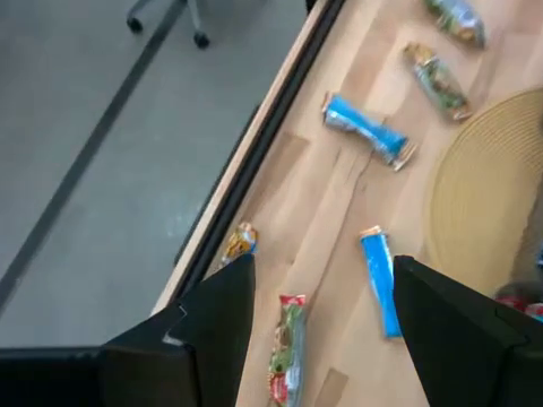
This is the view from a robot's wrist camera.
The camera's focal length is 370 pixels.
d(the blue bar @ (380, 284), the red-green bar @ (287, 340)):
11.8 cm
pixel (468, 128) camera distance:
44.6 cm
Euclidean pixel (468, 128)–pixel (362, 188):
15.4 cm
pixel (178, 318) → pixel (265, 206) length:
41.0 cm
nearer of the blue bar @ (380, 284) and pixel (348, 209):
the blue bar @ (380, 284)
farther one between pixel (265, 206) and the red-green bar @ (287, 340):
pixel (265, 206)
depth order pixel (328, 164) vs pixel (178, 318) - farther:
pixel (328, 164)
